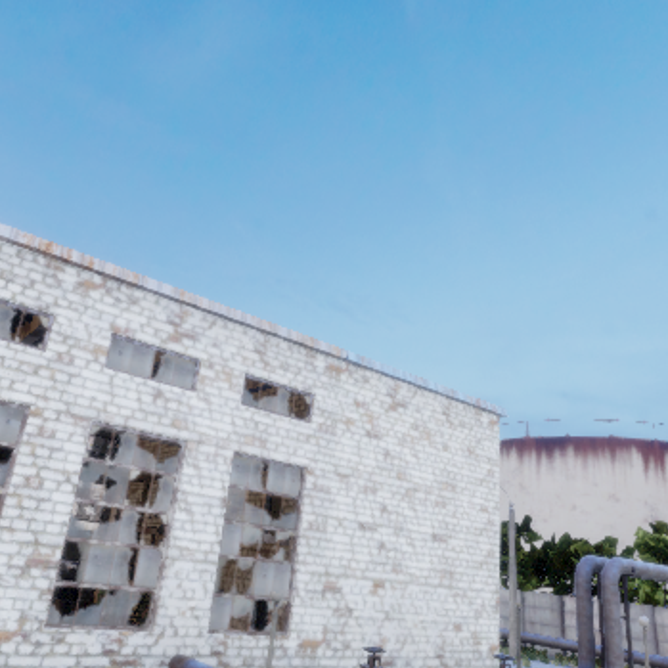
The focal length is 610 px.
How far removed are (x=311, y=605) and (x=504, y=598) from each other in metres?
29.6

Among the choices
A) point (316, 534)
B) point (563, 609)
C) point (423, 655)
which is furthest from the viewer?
point (563, 609)

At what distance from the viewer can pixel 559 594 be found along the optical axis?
1742 inches

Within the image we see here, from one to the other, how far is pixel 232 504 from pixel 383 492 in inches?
259

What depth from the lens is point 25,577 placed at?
1440 centimetres

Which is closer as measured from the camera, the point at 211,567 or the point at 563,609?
the point at 211,567

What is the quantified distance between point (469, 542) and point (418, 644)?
4641mm

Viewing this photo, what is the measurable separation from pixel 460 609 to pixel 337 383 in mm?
10029

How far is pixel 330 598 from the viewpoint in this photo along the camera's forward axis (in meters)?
19.9

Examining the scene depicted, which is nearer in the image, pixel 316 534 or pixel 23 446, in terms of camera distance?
pixel 23 446

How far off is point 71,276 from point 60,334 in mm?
1691

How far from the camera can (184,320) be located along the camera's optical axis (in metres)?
18.7

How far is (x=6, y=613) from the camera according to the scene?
45.9 ft

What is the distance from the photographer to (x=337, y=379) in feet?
73.0

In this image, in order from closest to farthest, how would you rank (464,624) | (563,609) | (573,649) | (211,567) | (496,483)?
1. (211,567)
2. (464,624)
3. (496,483)
4. (573,649)
5. (563,609)

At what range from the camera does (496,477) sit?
26.9 metres

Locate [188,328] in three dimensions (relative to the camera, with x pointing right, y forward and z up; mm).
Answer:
(-4549, 18750, 128)

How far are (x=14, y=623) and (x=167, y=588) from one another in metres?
3.89

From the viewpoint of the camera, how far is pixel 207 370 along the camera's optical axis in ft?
61.9

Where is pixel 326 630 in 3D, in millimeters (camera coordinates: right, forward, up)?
(-296, 19581, -9534)

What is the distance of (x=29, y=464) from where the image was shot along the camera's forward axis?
1499 cm

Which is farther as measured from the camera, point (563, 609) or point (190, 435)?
point (563, 609)

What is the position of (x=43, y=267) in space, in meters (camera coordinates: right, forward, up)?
(-7.95, 16.27, 1.78)
